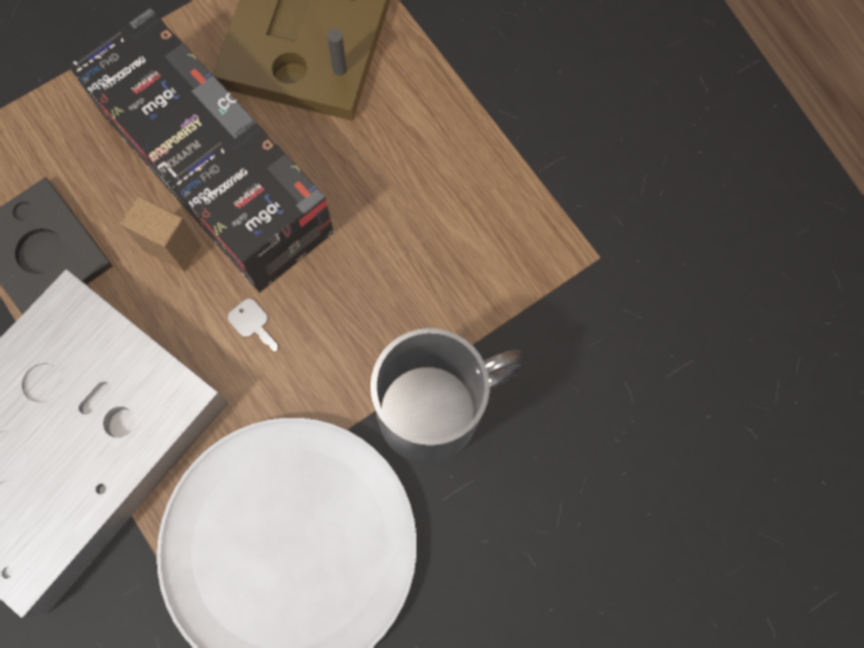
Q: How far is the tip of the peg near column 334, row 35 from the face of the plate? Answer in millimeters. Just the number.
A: 48
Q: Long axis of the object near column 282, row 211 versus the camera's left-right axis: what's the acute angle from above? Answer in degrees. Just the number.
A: 48
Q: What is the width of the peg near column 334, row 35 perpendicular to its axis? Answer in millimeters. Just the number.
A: 12
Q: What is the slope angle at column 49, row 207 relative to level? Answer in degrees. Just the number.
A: 0
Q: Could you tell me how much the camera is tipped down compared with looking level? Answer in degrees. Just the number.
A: 75
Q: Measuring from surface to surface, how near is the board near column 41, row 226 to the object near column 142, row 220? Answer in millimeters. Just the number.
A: 26
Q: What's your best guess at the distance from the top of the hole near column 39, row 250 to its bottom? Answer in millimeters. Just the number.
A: 7
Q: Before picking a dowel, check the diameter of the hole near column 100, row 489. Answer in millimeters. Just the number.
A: 8
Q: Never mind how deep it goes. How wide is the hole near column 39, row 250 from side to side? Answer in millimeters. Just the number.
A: 38
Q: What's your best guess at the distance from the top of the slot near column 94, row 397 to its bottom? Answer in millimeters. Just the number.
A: 9
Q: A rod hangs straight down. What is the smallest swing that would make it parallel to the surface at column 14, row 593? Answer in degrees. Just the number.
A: 90
